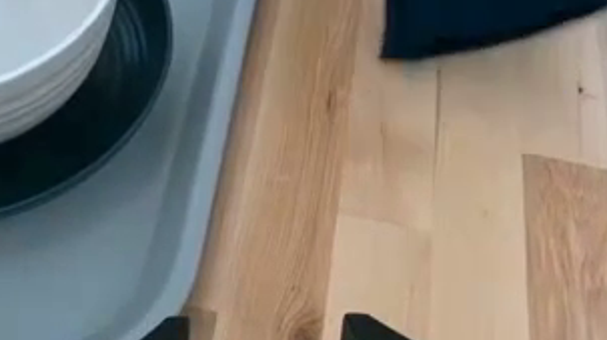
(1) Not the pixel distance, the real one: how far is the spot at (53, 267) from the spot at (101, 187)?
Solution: About 0.042 m.
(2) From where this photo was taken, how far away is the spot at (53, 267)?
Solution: It's about 0.252 m away.
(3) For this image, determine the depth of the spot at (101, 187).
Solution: The depth is 0.275 m.
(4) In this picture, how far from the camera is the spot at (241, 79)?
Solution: 0.327 m or so.
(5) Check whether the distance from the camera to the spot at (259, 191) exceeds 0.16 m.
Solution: yes
